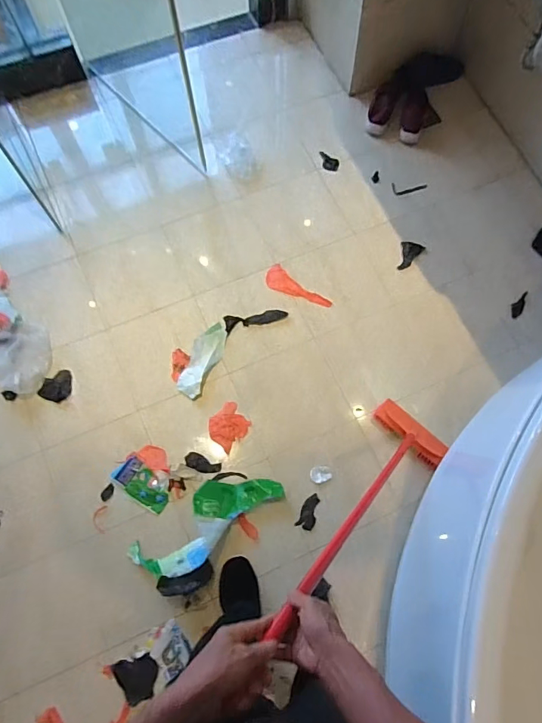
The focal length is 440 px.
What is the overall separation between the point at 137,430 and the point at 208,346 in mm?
332

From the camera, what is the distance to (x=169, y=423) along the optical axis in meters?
1.296

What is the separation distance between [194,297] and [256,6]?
1.010 meters

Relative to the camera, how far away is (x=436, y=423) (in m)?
1.318

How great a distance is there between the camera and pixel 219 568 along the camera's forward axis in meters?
1.111

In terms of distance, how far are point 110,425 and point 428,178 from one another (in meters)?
1.280

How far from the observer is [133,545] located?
3.793 feet

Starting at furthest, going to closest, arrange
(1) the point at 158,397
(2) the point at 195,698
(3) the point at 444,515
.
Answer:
(1) the point at 158,397 > (3) the point at 444,515 > (2) the point at 195,698

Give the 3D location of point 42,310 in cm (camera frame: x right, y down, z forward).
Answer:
(-69.3, -13.8, 141.5)

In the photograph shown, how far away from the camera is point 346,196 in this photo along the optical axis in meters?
1.536

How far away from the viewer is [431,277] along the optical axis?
1.450m

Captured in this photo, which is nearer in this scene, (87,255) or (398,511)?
(398,511)

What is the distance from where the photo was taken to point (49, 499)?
121.7 centimetres

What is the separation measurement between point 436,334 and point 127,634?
1.242 meters

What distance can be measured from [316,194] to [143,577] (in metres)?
1.297

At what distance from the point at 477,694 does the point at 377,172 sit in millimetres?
1474

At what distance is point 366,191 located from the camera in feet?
5.011

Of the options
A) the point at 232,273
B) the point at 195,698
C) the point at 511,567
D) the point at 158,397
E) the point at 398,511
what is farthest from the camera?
the point at 232,273

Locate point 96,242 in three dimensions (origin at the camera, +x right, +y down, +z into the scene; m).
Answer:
(-0.551, -0.358, 1.507)

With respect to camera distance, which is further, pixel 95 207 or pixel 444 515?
pixel 95 207

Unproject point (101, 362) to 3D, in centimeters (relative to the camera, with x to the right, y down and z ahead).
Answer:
(-51.2, 1.7, 136.8)

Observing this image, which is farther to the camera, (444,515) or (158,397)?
(158,397)

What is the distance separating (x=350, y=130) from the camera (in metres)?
1.613
